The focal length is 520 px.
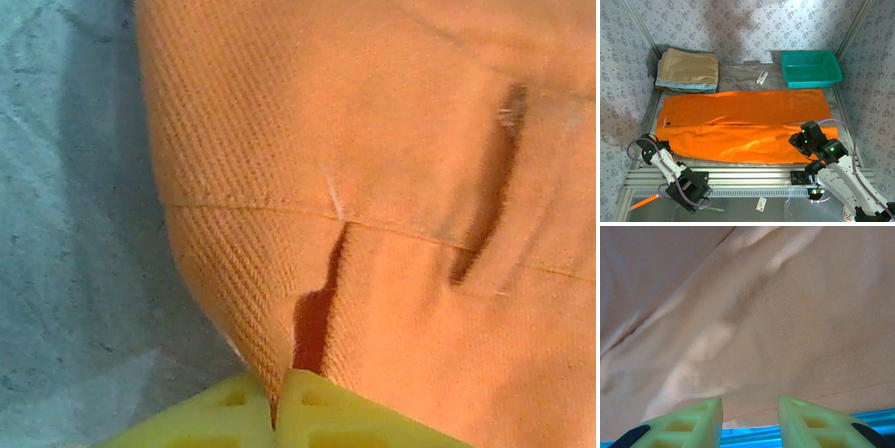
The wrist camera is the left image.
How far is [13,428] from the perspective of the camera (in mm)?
95

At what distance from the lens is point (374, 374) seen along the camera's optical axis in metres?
0.117

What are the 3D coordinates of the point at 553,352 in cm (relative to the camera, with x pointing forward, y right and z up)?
(14.0, 6.6, -3.3)

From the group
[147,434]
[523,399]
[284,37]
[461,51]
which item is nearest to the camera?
[147,434]

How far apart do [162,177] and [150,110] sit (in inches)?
0.46

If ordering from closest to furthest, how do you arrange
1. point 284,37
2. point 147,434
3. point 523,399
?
1. point 147,434
2. point 284,37
3. point 523,399

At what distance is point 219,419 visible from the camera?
2.88 inches

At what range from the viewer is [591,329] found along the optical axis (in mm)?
141

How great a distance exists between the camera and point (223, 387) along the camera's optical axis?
0.272ft

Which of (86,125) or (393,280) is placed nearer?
(86,125)

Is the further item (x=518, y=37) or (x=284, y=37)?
(x=518, y=37)

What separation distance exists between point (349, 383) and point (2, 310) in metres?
0.070

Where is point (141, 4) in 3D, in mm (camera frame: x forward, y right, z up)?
(83, -26, 36)

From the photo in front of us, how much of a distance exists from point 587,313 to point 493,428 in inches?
1.52

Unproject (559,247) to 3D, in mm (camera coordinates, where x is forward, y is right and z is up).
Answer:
(130, 63, -5)

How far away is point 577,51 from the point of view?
0.412 feet

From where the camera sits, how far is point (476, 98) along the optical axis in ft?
0.382

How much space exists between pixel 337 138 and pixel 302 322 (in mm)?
37

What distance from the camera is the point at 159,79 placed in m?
0.084

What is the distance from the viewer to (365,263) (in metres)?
0.109

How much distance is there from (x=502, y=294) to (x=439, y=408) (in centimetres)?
3.2

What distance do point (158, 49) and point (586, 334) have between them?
0.416 ft

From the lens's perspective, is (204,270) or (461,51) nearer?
(204,270)
